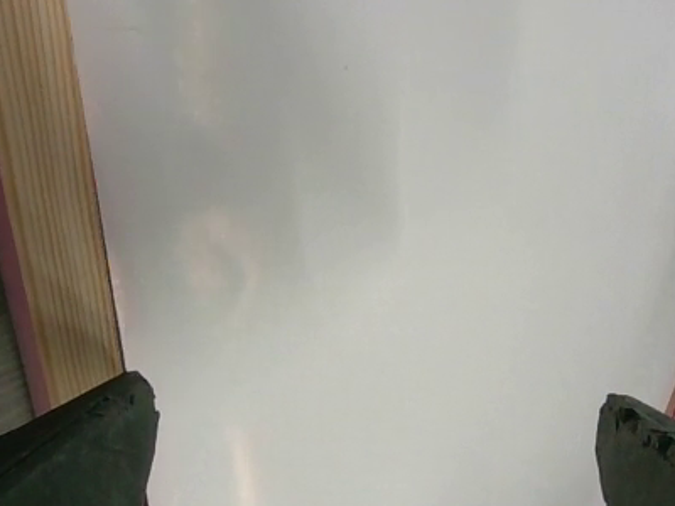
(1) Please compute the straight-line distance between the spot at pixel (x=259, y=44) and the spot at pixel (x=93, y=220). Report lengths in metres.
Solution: 0.053 m.
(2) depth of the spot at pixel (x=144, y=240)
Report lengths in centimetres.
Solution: 16.3 cm.
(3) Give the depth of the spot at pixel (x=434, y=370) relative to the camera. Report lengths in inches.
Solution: 9.7 in.
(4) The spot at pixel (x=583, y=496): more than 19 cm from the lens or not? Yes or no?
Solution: Yes.
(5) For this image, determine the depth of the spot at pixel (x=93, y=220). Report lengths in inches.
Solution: 5.6 in.
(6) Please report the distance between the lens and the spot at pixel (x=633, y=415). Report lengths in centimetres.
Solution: 12.5 cm.
